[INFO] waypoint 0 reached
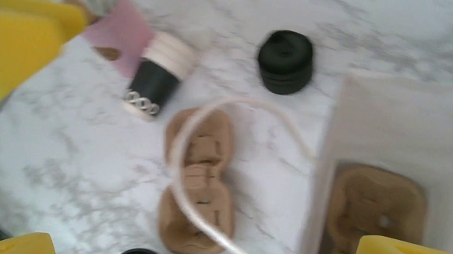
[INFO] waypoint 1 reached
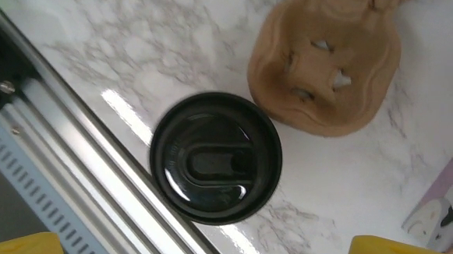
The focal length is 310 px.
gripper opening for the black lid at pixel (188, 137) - 8.5 cm.
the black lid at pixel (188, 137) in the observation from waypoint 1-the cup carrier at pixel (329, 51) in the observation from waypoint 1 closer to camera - The black lid.
